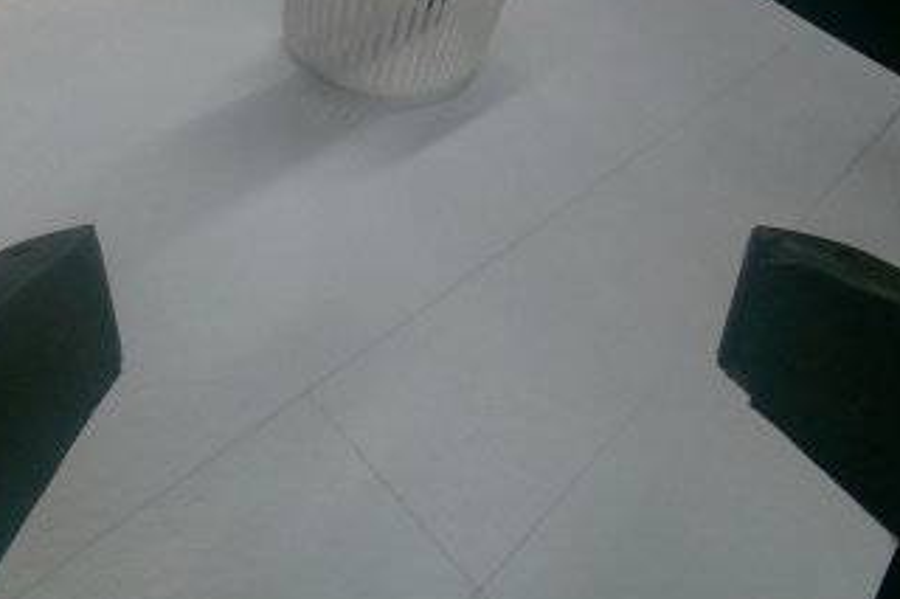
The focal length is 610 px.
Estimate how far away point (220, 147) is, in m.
0.293
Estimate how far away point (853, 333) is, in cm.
6.9
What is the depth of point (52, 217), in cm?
25.1
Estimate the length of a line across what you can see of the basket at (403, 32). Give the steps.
True span ~ 11.1 cm
Edge pixels: (285, 33), (490, 33)
Span in pixels = 490 - 285 = 205 px
